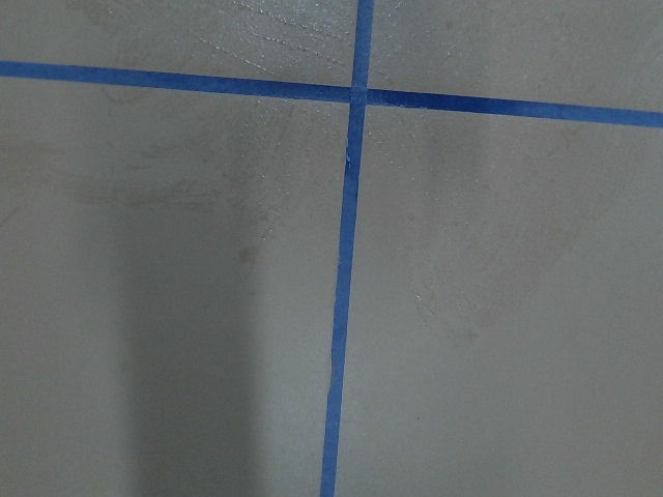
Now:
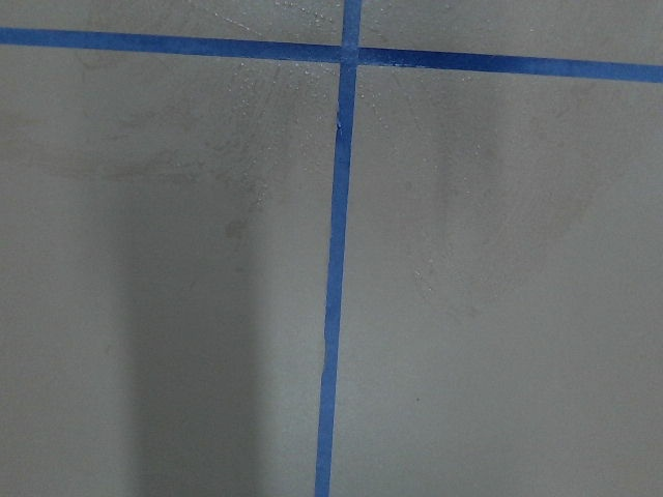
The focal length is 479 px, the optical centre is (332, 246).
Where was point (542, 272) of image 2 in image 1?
[535, 298]
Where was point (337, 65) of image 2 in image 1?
[347, 105]
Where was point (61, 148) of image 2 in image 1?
[86, 176]
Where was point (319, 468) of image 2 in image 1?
[324, 484]
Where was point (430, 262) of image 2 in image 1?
[431, 288]
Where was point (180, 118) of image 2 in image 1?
[200, 150]
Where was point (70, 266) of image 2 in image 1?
[91, 288]
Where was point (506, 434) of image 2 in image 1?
[501, 451]
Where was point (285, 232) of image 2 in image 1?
[296, 258]
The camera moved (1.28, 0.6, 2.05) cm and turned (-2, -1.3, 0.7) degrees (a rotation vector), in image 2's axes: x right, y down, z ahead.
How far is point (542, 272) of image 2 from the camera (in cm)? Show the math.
In image 1: (535, 298)
Lens distortion: small
Corrected for the turn = (535, 298) rotated by (2, 1.3, -0.7) degrees = (548, 279)
Disparity in y = 279 - 272 = 7 px, too small to triangulate
Depth ≈ 31.2 cm
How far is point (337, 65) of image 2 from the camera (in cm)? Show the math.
In image 1: (347, 105)
Lens distortion: small
Corrected for the turn = (347, 105) rotated by (2, 1.3, -0.7) degrees = (356, 86)
Disparity in y = 86 - 65 = 21 px
Pixels from centre = 86 - 246 = -160 px
Depth = (focal length · move down - pixels from centre · move ahead) / disparity = (479 · 0.6 - (-160) · 2.05) / 21 = (287.4 - (-328)) / 21 = 615.4 / 21 = 29.3 cm
